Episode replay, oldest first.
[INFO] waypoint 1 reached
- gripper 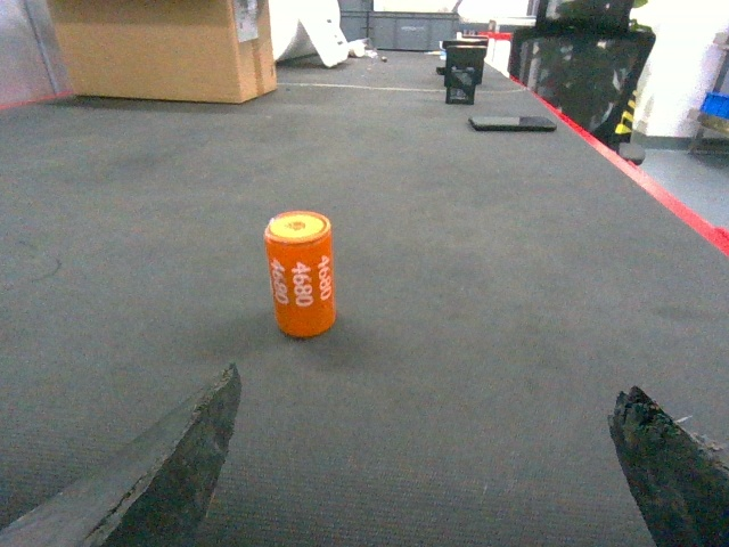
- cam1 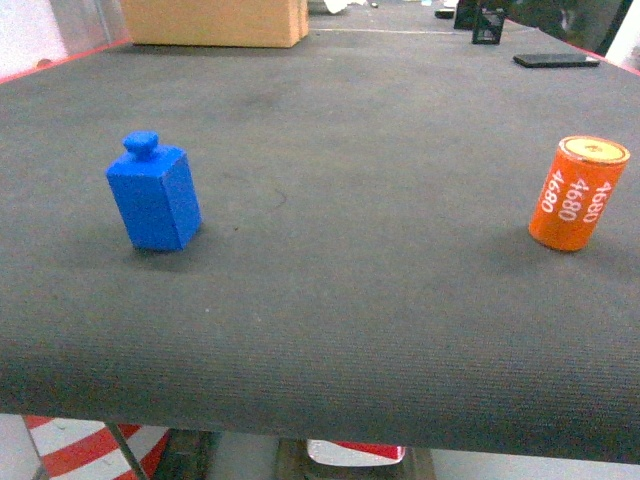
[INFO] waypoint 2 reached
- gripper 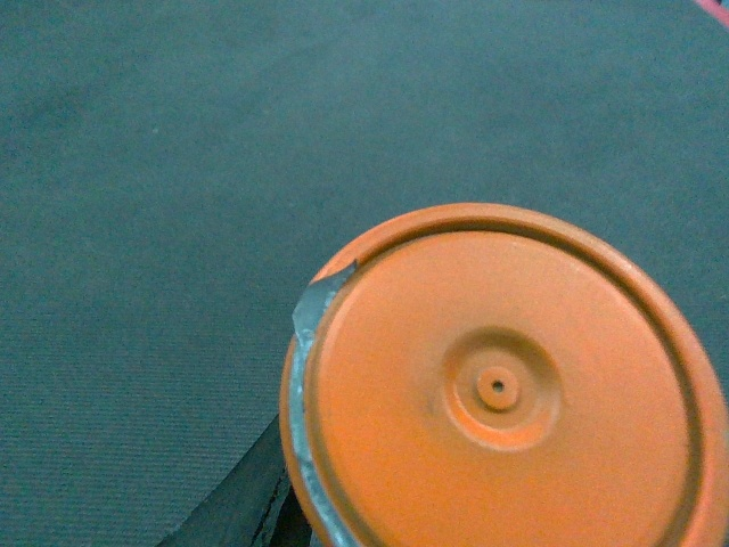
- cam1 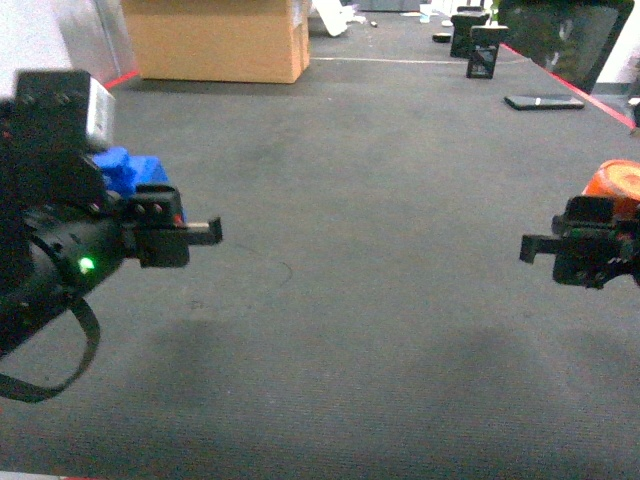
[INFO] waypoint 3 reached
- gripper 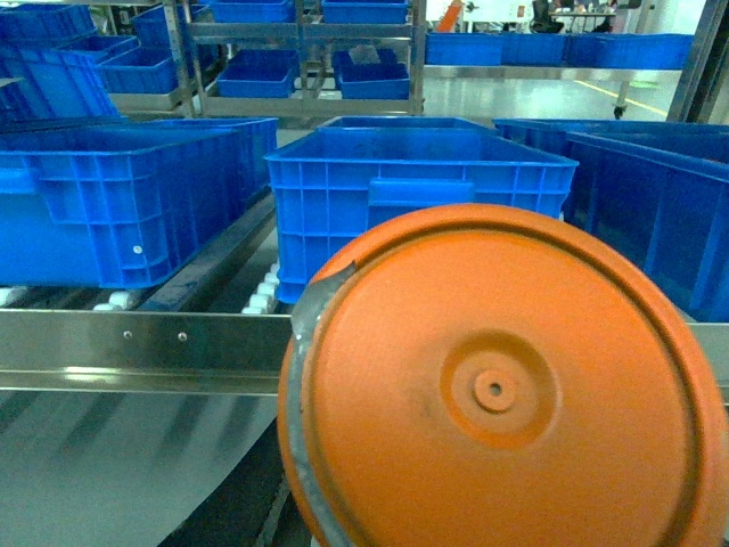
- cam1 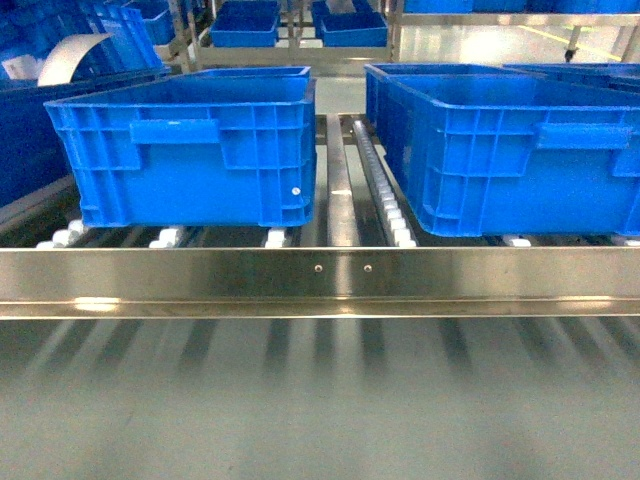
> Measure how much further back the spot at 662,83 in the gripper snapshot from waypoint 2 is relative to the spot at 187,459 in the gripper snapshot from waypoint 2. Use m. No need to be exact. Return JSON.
{"answer_m": 0.25}
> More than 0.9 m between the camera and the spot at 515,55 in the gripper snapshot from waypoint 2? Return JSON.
{"answer": false}
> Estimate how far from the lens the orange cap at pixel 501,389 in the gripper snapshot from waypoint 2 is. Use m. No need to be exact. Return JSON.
{"answer_m": 0.06}
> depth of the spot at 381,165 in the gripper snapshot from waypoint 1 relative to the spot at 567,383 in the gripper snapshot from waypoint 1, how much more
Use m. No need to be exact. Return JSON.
{"answer_m": 0.41}
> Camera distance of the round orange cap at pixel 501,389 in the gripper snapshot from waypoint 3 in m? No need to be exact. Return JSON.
{"answer_m": 0.08}
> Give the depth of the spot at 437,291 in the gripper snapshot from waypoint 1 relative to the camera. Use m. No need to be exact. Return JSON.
{"answer_m": 0.40}
